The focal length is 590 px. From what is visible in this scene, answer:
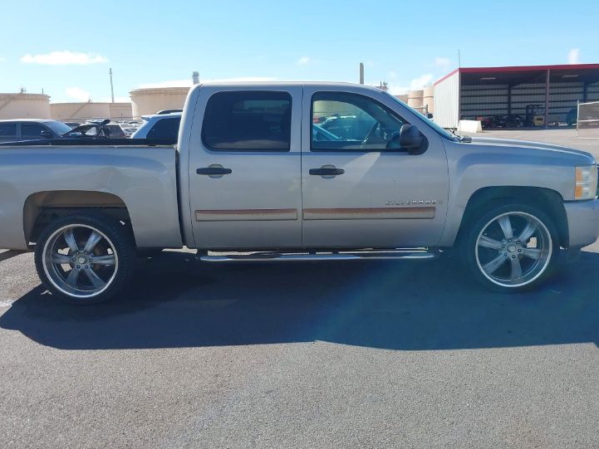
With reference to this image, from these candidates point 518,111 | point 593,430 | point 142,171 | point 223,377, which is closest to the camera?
point 593,430

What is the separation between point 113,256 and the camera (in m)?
5.56

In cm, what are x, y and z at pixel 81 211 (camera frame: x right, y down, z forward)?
(-204, -13, 556)

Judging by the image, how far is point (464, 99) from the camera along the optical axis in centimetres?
5533

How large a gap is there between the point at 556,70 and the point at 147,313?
4994cm

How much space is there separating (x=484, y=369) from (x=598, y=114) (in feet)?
157

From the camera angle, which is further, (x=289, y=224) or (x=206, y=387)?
(x=289, y=224)

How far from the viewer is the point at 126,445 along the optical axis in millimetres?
3259

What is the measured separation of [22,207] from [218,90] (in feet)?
6.77

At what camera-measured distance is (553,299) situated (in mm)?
5467

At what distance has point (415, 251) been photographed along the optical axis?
18.2ft

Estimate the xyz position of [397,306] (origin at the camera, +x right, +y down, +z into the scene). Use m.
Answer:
(0.88, 0.74, 5.37)

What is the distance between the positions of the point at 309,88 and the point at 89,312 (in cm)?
288

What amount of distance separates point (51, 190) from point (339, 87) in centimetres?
278

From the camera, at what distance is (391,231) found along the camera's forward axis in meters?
5.50

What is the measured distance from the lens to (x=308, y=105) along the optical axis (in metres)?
5.43

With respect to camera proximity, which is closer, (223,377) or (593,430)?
(593,430)

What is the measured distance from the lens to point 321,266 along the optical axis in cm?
669

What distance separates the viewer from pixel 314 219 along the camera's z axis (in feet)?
17.7

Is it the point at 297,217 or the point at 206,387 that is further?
the point at 297,217

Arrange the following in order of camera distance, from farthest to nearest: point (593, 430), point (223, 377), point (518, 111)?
point (518, 111)
point (223, 377)
point (593, 430)

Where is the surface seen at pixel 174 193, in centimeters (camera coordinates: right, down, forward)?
(-112, -27, 529)

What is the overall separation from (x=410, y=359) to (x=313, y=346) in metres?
0.74
